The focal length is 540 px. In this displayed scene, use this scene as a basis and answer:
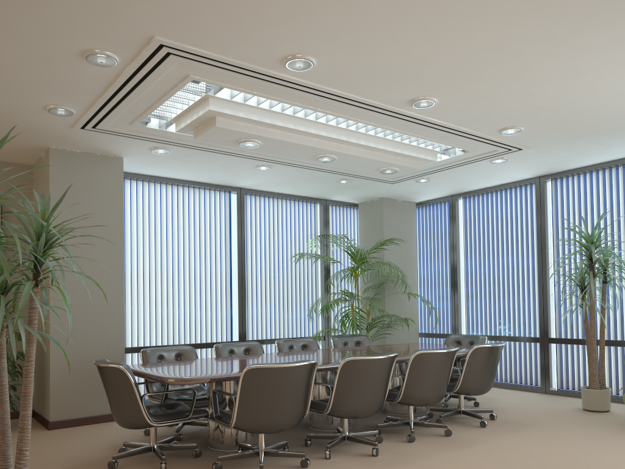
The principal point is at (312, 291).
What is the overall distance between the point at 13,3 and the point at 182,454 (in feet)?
11.5

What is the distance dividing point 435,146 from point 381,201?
108 inches

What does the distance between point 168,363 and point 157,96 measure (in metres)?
2.39

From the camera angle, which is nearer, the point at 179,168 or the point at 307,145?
the point at 307,145

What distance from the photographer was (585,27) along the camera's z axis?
3.48 metres

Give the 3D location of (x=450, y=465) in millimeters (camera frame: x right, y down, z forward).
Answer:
(1087, 1366, 4232)

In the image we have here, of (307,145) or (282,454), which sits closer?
(282,454)

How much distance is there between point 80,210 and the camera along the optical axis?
19.6ft

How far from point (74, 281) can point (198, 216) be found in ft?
7.33

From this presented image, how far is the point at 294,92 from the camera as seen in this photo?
442cm

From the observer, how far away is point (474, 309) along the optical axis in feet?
28.1

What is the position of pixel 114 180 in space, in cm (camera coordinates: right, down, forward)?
(-229, -129, 622)

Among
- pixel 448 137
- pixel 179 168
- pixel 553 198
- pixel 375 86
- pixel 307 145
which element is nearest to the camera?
pixel 375 86

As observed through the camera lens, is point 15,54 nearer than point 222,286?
Yes

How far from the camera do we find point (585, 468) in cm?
411

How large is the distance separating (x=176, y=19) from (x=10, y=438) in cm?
255

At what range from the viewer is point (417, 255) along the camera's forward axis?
31.4 feet

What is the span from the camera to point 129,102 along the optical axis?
15.0 feet

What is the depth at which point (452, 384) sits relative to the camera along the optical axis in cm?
565

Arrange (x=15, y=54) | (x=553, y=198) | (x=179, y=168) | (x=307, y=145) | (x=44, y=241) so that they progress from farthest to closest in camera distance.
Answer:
(x=553, y=198) → (x=179, y=168) → (x=307, y=145) → (x=15, y=54) → (x=44, y=241)

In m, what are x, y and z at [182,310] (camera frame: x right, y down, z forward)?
(-1.81, 0.26, 7.49)

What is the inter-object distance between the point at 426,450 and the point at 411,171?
3.30 m

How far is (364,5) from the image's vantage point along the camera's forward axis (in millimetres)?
3178
